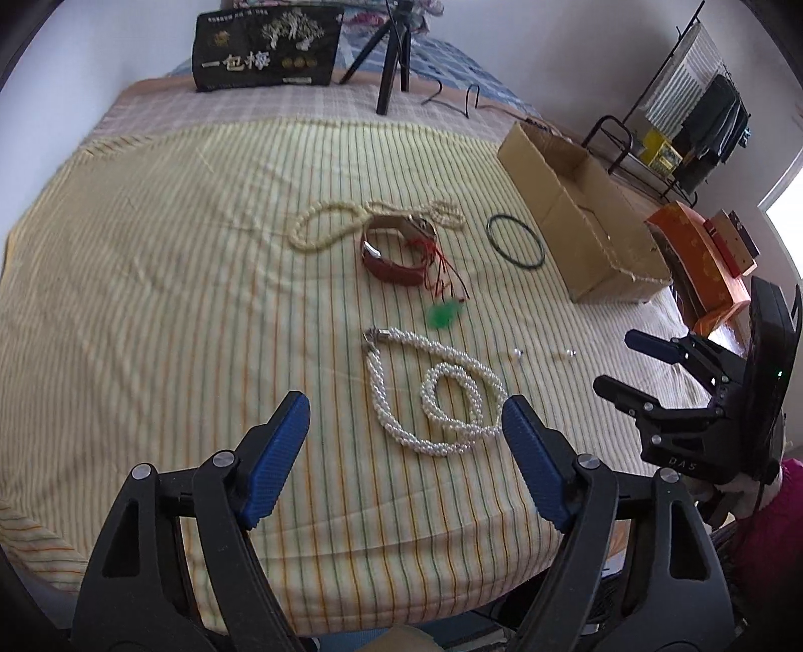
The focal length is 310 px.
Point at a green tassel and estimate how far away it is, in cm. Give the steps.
Location: (444, 313)
Edges: (426, 319), (460, 310)
Apparent span = sqrt((460 - 426)^2 + (319 - 310)^2) = 35 px
Physical span ≈ 2.7 cm
Distance from the camera = focal length * physical span / apparent span = 310 * 2.7 / 35 = 23.9 cm
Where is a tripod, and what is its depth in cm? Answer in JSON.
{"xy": [397, 50], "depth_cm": 32.1}
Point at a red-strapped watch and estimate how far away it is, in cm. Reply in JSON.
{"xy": [416, 231], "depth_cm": 23.4}
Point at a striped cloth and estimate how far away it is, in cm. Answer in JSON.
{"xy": [163, 315], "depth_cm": 16.3}
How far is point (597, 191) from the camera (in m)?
0.382
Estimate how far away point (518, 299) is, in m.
0.257
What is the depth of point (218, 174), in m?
0.232
